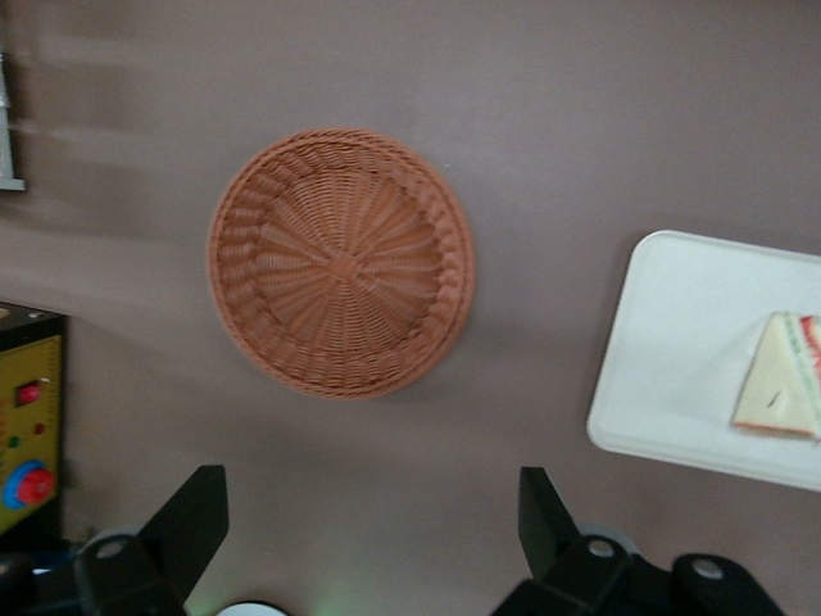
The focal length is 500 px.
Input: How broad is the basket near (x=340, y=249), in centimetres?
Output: 28.9 cm
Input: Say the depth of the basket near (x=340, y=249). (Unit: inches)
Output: 22.6 in
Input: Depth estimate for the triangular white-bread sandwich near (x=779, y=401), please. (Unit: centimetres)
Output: 57.3 cm
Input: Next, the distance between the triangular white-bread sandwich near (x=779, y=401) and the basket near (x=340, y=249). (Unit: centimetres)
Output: 53.7 cm
